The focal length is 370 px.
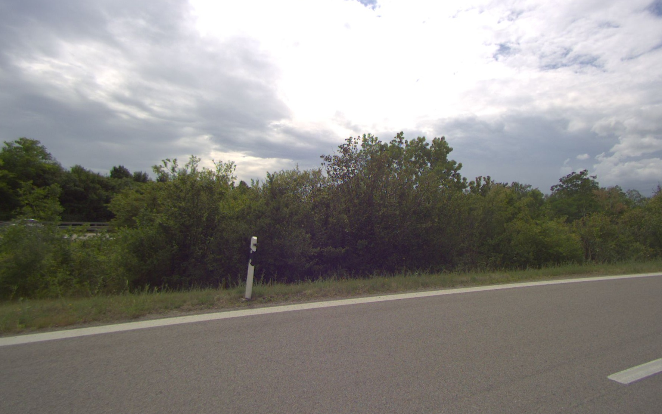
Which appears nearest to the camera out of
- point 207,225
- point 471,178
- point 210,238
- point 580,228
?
point 210,238

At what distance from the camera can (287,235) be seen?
496 inches

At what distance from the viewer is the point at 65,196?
54.1m

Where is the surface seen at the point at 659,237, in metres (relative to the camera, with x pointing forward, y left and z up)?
(22.59, -19.91, -1.81)

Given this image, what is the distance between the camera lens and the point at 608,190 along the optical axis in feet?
192

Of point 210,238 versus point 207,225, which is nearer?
point 210,238

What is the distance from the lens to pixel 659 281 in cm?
878

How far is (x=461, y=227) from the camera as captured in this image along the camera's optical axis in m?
16.8

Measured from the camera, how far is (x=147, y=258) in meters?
11.5

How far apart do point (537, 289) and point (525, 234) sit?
10745 mm

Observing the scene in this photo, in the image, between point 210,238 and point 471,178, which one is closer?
point 210,238

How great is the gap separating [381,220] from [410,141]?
10.2 metres

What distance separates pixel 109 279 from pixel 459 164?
66.0ft

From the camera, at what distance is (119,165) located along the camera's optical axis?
72060 mm

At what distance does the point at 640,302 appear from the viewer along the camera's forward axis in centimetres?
670

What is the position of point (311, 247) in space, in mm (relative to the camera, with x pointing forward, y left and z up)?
(11176, 601, -1179)

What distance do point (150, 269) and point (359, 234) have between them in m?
7.02

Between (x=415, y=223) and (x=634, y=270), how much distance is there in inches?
252

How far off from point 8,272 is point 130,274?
3.08 meters

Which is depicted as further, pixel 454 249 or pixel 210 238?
pixel 454 249

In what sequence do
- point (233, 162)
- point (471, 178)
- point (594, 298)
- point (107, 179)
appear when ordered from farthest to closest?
point (107, 179)
point (471, 178)
point (233, 162)
point (594, 298)

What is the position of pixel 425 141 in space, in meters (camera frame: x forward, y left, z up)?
(23.14, -5.86, 3.91)

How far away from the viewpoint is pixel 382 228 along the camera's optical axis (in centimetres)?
1278
